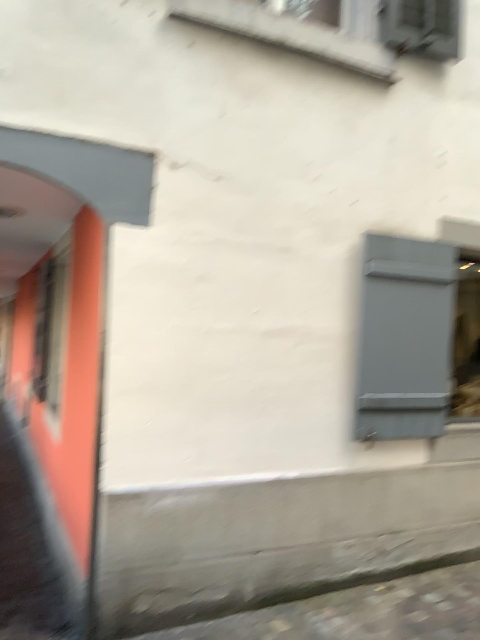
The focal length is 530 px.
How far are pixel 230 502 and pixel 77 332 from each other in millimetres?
1174

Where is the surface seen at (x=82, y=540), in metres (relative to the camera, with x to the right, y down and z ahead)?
(-0.75, 1.04, 2.51)

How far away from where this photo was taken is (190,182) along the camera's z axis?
9.03ft

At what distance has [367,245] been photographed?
313 cm

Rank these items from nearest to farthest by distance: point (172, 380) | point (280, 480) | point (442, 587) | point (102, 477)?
1. point (102, 477)
2. point (172, 380)
3. point (280, 480)
4. point (442, 587)

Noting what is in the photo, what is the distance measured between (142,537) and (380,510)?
1459 millimetres

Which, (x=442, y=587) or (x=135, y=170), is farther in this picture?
(x=442, y=587)

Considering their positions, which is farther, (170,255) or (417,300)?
(417,300)

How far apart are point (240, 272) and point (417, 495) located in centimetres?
181

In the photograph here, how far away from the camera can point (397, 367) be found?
3.23m

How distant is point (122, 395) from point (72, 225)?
3.84 ft

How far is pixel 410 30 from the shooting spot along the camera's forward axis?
3250 millimetres

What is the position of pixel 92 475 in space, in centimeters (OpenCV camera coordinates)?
(-70, 74, 251)

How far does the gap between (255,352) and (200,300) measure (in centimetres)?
42

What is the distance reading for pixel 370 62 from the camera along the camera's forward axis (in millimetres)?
3162

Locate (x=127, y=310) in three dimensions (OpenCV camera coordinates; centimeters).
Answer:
(-56, -4, 261)

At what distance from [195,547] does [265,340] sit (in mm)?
1123

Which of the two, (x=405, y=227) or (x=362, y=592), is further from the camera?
(x=405, y=227)

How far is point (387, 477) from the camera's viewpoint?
323 cm

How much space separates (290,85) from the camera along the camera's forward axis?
9.77 feet

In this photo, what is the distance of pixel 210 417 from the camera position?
2.77m

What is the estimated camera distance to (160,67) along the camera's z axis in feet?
8.74

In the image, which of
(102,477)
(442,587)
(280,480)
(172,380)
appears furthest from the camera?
(442,587)
